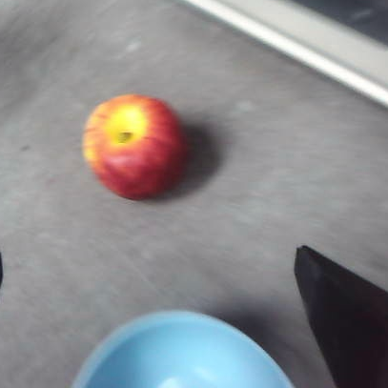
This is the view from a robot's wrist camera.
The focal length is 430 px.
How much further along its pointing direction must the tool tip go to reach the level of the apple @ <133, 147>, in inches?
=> About 6.2 in.
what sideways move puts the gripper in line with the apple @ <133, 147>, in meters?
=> Left by 0.010 m.
